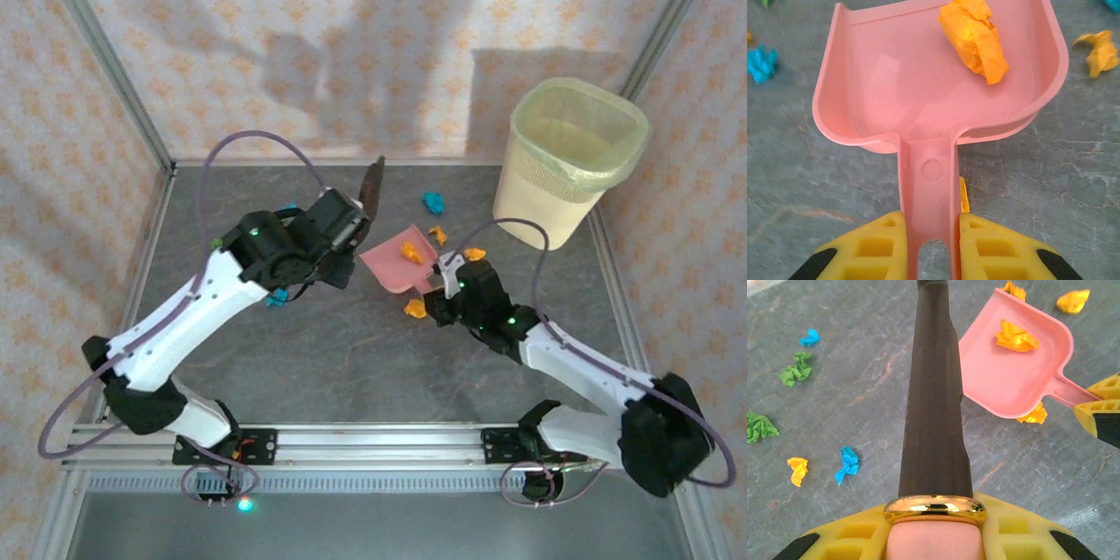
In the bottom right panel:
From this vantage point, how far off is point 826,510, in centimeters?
39
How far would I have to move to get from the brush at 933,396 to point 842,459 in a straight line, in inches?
13
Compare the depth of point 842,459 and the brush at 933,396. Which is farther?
point 842,459
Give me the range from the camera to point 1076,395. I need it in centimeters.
27
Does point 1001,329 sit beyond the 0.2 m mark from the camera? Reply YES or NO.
YES
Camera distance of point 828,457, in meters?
0.41
